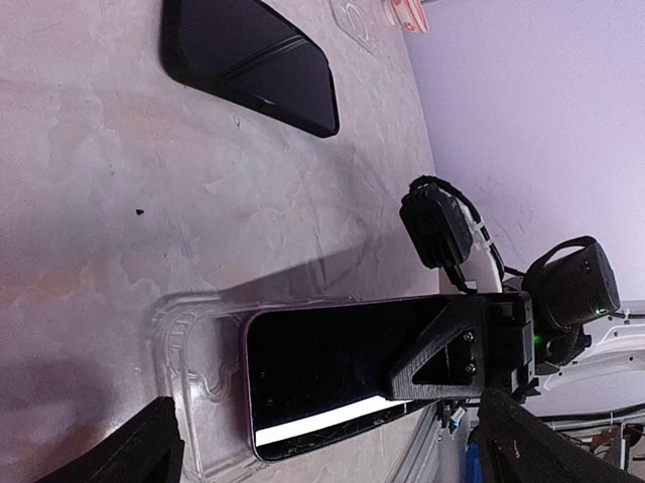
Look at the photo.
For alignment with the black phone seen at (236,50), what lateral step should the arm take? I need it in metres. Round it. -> left by 0.04 meters
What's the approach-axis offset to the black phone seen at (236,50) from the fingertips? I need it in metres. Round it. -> 0.12 meters
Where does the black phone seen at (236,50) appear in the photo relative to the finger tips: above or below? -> above
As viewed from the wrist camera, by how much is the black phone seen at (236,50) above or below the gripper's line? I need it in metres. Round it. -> up by 0.10 meters
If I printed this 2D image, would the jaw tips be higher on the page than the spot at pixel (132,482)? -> yes
